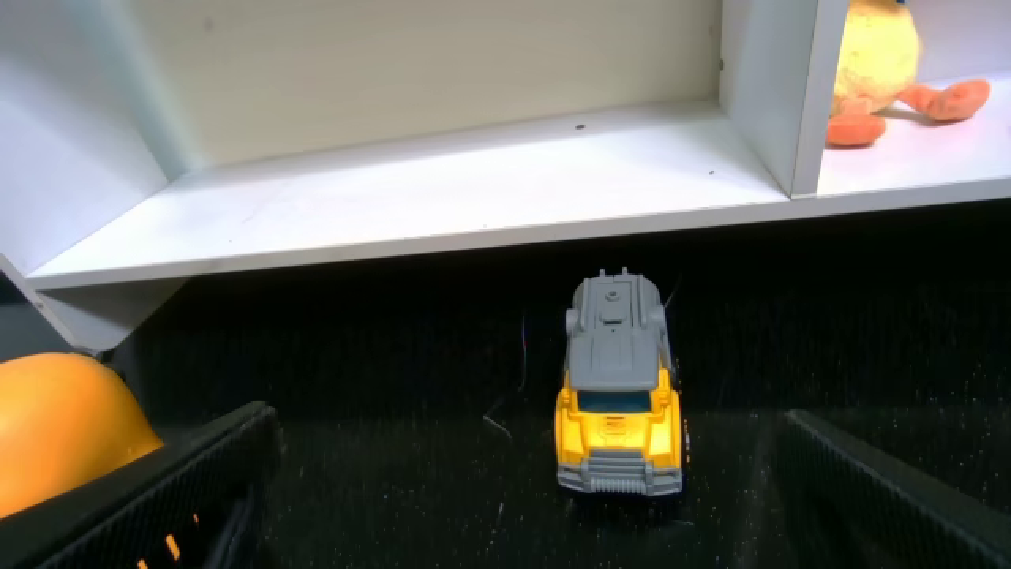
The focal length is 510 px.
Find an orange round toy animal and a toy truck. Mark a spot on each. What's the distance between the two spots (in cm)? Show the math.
Orange round toy animal: pixel (75, 427), depth ≈ 18.5 cm
Toy truck: pixel (620, 441), depth ≈ 22.6 cm
Gap across the image ≈ 20.9 cm
Depth gap = 22.6 - 18.5 = 4.1 cm
Distance = √(gap across the image² + depth gap²) = √(20.9² + 4.1²) = 21.3 cm
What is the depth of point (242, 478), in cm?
8.7
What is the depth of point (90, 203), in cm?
43.7
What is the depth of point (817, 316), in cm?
32.1
